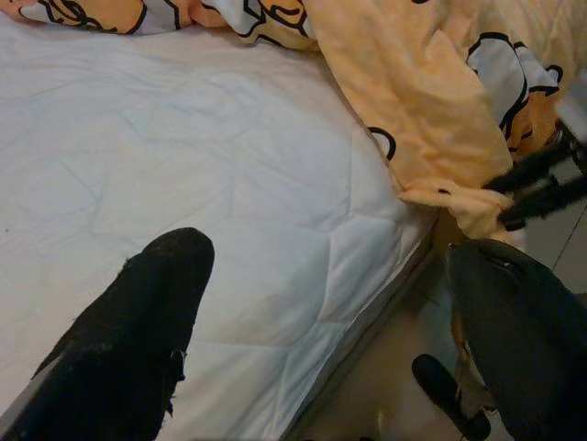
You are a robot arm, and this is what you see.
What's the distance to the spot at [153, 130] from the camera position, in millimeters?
Estimated at 394 mm.

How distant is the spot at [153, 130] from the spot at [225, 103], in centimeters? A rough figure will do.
Around 8 cm.

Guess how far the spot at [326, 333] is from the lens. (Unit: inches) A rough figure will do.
It's about 14 in away.

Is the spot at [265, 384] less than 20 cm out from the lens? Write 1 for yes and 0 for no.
0

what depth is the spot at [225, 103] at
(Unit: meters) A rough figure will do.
It's roughly 0.41 m from the lens.

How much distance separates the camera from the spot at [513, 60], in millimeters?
Roughly 420 mm from the viewpoint.

